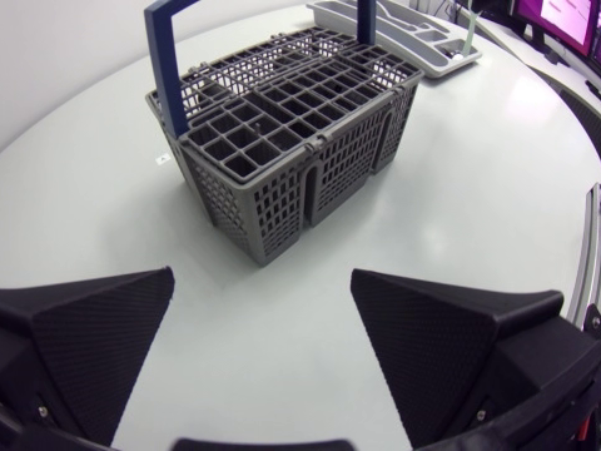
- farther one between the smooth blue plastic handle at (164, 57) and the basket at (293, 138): basket
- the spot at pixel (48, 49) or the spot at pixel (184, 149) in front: spot at pixel (184, 149)
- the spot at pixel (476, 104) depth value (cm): 41
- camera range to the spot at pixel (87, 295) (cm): 5
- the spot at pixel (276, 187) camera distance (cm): 17
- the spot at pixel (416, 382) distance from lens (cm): 7
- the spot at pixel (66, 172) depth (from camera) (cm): 31
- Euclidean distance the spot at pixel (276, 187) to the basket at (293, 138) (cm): 3
